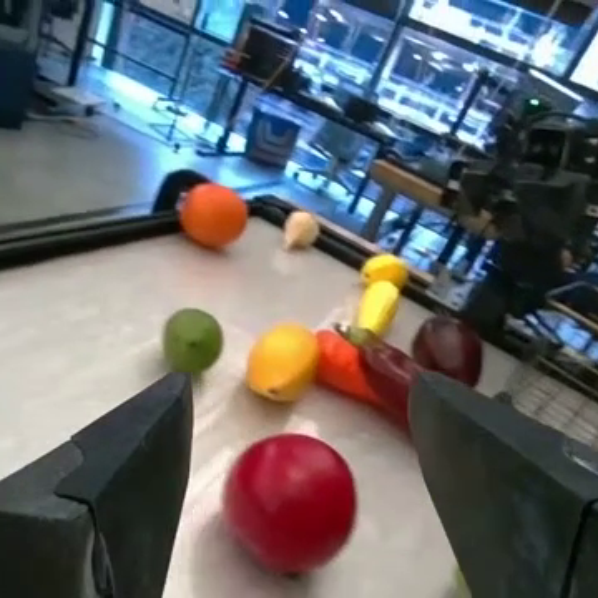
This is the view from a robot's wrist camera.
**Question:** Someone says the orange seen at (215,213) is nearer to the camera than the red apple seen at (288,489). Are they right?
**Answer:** No.

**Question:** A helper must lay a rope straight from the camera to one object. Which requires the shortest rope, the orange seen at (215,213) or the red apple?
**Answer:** The red apple.

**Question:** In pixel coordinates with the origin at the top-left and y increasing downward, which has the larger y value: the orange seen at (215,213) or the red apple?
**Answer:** The red apple.

